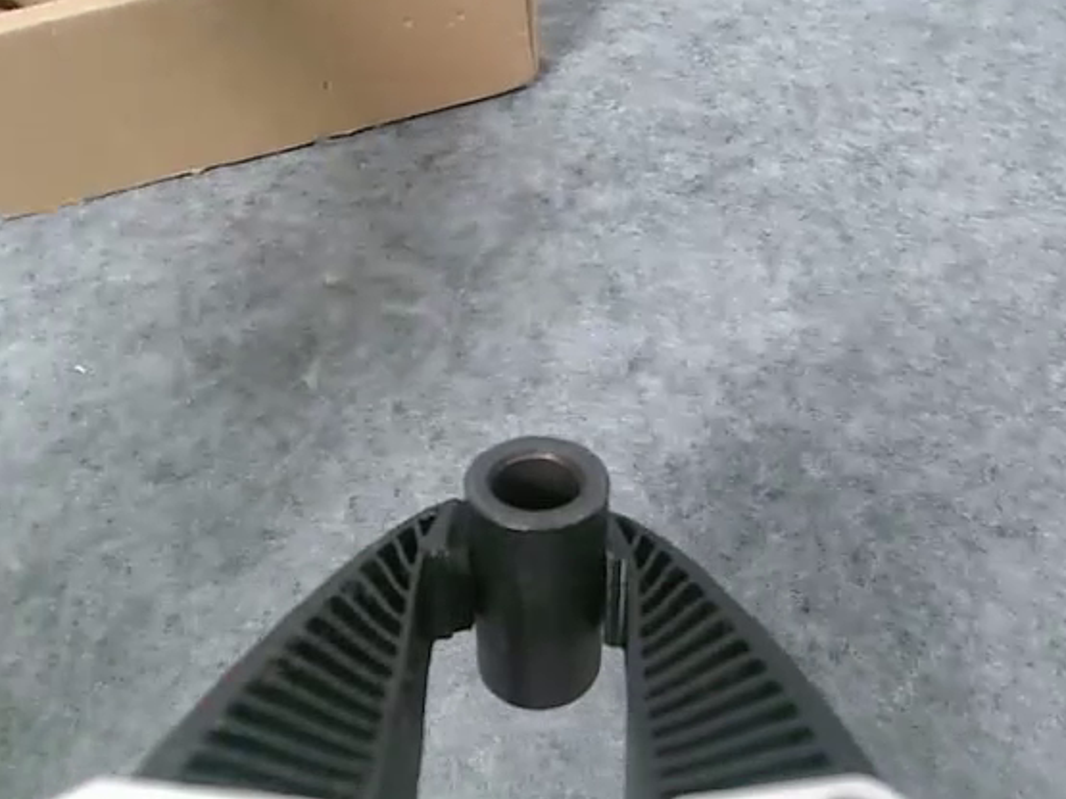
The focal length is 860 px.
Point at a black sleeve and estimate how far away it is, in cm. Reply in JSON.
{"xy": [536, 575], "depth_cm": 11.5}
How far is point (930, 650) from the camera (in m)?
0.220
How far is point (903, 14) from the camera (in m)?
0.316
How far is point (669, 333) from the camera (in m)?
0.261
